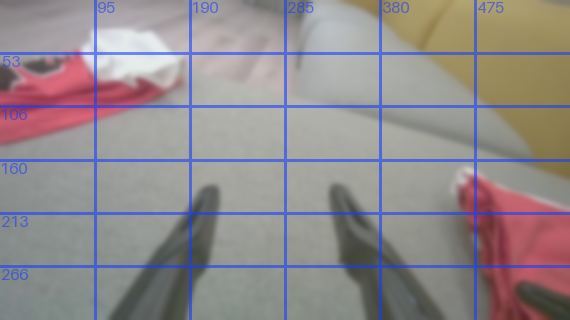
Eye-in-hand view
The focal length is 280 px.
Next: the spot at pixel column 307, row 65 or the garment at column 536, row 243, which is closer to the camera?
the garment at column 536, row 243

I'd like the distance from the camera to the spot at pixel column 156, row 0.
2360 mm

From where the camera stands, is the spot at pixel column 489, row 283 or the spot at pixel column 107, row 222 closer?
the spot at pixel column 107, row 222

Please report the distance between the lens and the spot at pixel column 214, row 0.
2980 mm

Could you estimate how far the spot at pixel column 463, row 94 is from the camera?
826 mm

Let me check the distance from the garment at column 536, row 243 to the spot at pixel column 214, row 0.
3416 mm

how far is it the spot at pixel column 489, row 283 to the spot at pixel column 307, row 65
954 mm

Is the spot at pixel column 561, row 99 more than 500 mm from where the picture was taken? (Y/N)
Y

